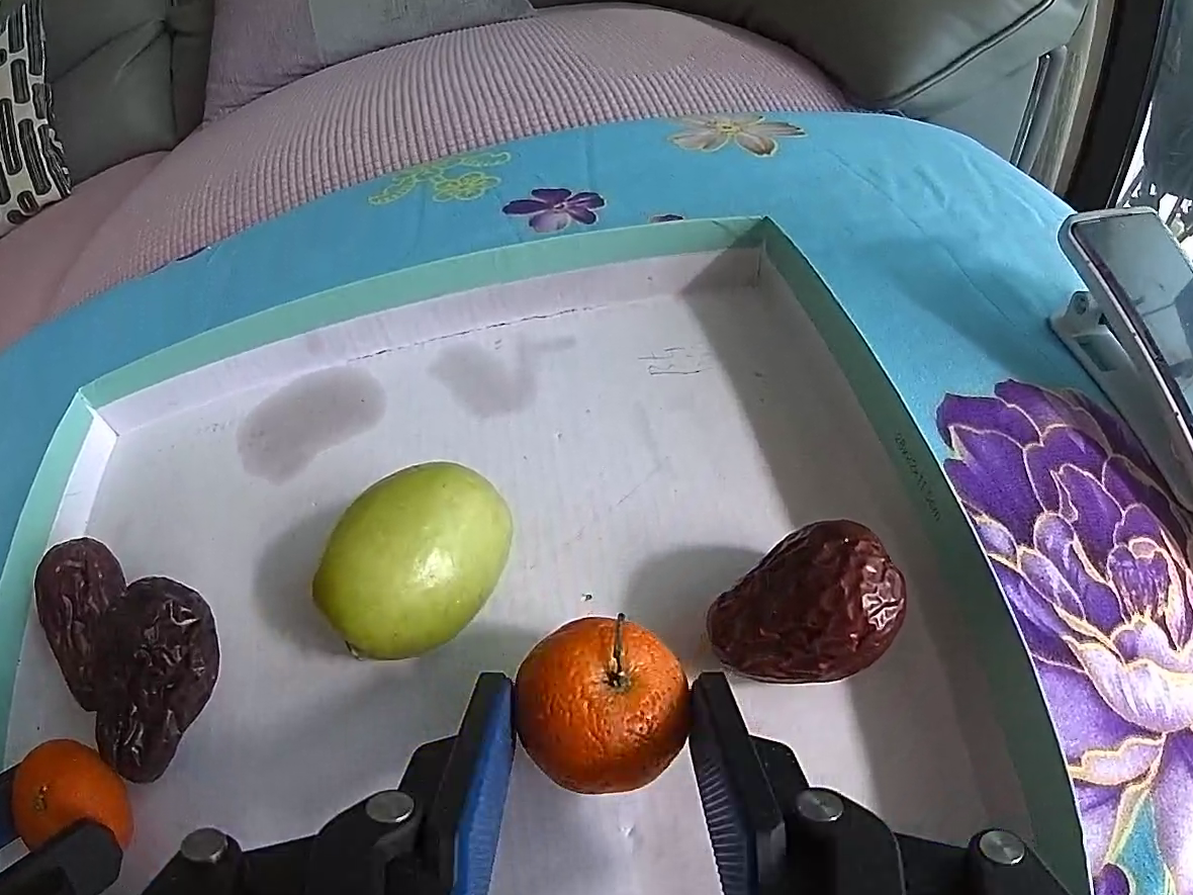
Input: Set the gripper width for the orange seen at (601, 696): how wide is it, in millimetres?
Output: 32 millimetres
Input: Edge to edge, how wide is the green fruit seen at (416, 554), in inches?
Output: 1.8 inches
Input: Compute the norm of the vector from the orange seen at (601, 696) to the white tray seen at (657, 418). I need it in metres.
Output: 0.099 metres
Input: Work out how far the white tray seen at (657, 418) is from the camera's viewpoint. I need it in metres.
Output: 0.182 metres
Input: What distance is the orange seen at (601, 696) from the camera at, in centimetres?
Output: 10.8 centimetres
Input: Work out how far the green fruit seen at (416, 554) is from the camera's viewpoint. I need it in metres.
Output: 0.124 metres
